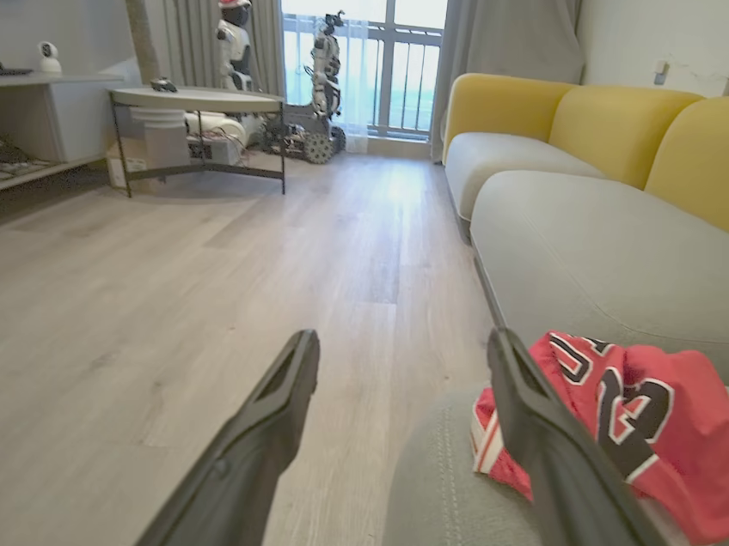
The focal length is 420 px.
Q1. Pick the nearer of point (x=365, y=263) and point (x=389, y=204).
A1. Point (x=365, y=263)

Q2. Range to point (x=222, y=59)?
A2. Approximately 314 cm

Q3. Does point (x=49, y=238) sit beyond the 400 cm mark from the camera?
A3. No

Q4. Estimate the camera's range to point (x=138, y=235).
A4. Approximately 169 cm

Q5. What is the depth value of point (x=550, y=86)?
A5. Approximately 247 cm

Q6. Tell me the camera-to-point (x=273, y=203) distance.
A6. Approximately 218 cm

